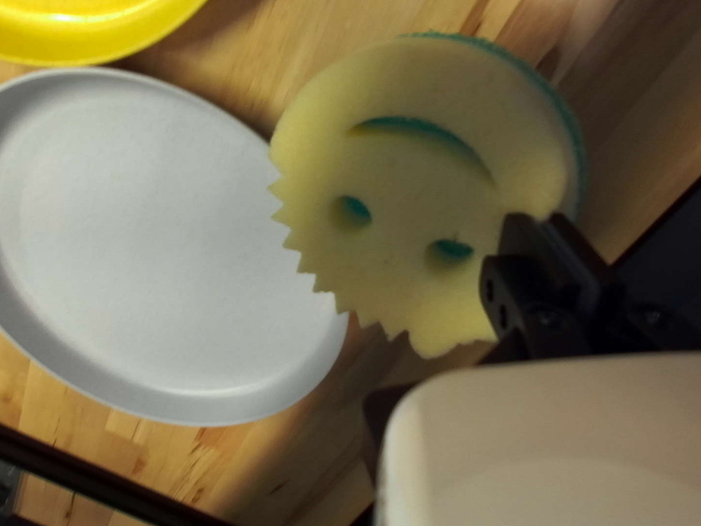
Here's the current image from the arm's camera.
What's the range from the camera to the sponge at <407, 209>, in cm? No need to be exact. Answer in a sentence.

From the viewpoint of this photo, the sponge at <407, 209> is 16 centimeters away.

how far between the yellow plate at <58, 24> and the gray plate at <145, 244>
Use cm. No need to be exact. Answer in a sentence.

The real-world distance between the yellow plate at <58, 24> and the gray plate at <145, 244> is approximately 13 centimeters.

What distance is the yellow plate at <58, 24> from the camera at, in cm? No need to be exact. Answer in a sentence.

Looking through the camera, the yellow plate at <58, 24> is about 25 centimeters away.

Taking the point at <467, 325> as the closer one, how much farther is the gray plate at <145, 244>, in cm? No need to be exact. Answer in a sentence.

The range offset of the gray plate at <145, 244> beyond the point at <467, 325> is 14 centimeters.

Given 80 centimeters, is the point at <91, 428> nearer the camera than that? (yes/no)

yes

Any idea how far the point at <659, 333> is from the sponge at <407, 209>, in cm? No need to be exact. Answer in a sentence.

The point at <659, 333> and the sponge at <407, 209> are 7 centimeters apart.

